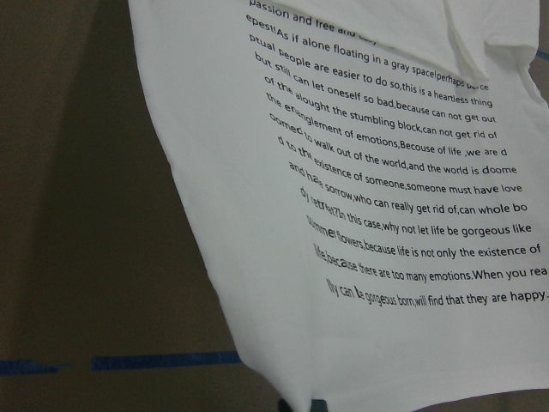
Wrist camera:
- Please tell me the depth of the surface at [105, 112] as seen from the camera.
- ~309 millimetres
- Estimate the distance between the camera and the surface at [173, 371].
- ~309 millimetres
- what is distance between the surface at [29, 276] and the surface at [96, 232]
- ~52 millimetres
